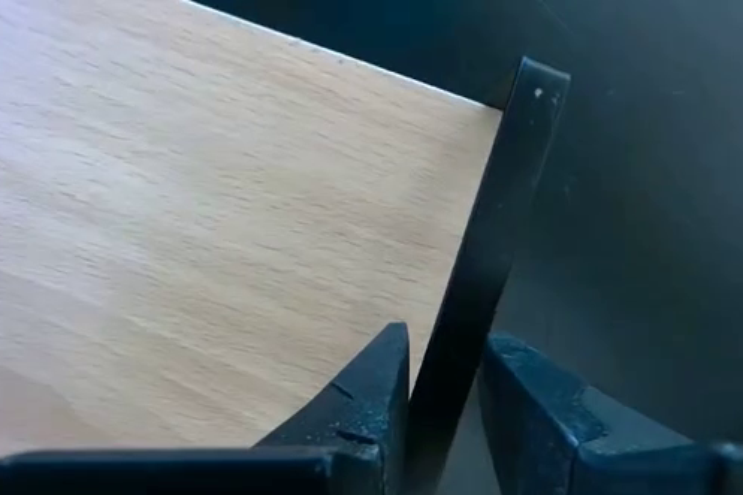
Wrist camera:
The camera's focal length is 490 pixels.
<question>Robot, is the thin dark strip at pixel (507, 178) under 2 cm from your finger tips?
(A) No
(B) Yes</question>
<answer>(A)</answer>
